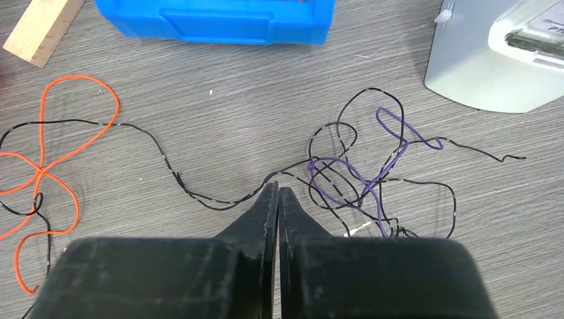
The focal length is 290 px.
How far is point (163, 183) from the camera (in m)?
0.23
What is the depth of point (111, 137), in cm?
23.7
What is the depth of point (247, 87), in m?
0.24
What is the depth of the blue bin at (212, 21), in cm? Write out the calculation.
Physical size ≈ 15.0 cm
Edges: (110, 22), (330, 22)
Size in pixels = 330 − 110 = 220 px
Distance from the camera = focal length × physical size ÷ size in pixels = 290 × 15.0 ÷ 220 = 19.8 cm
